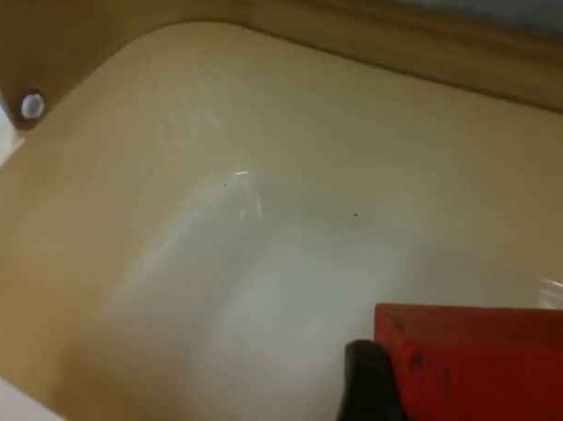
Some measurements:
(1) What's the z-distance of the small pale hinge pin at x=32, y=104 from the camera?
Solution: Roughly 26.1 centimeters.
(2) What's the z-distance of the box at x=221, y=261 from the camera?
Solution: Roughly 38.3 centimeters.
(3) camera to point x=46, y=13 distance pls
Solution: Roughly 24.4 centimeters.
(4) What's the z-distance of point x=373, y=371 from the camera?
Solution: Roughly 9.8 centimeters.
